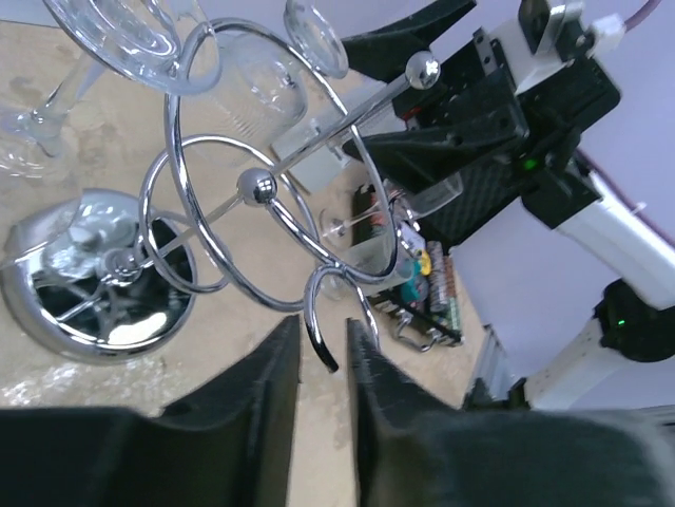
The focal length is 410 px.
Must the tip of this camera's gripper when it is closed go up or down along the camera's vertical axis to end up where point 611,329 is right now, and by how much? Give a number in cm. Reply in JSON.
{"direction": "down", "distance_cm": 6.9}

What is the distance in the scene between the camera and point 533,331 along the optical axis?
0.980 meters

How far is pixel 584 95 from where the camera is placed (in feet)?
1.156

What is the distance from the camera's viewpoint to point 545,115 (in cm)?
36.6

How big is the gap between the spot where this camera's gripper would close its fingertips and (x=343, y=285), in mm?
452

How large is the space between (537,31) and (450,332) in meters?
0.546

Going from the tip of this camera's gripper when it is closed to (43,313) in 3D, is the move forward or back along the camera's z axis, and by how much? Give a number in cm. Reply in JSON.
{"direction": "forward", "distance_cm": 13.6}

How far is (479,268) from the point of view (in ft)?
3.194

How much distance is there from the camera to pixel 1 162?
311 millimetres

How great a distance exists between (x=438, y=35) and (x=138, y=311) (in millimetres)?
333

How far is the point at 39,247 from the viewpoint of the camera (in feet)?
0.965

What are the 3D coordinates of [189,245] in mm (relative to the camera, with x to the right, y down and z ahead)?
(-157, -11, 417)

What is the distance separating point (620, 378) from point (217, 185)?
90.8 cm

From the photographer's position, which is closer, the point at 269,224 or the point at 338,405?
the point at 338,405

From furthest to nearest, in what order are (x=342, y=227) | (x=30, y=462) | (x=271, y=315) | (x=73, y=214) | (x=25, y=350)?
(x=342, y=227) → (x=271, y=315) → (x=73, y=214) → (x=25, y=350) → (x=30, y=462)

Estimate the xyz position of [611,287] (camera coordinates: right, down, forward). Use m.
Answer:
(0.357, 0.041, 0.544)

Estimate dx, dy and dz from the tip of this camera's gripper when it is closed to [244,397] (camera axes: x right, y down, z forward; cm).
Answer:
(-1.1, 0.2, -7.1)

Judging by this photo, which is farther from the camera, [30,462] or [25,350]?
[25,350]

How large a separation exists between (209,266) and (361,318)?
258 mm

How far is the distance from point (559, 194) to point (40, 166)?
46.0cm

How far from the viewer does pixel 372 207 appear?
669 mm

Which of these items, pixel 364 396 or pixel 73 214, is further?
pixel 73 214

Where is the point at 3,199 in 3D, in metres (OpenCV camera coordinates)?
(-0.254, -0.043, 0.303)

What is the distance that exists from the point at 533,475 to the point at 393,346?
0.638 m

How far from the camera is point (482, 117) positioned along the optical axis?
0.289 m

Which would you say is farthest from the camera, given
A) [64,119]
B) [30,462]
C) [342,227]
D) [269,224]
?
[342,227]

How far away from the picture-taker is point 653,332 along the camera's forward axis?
48.8cm
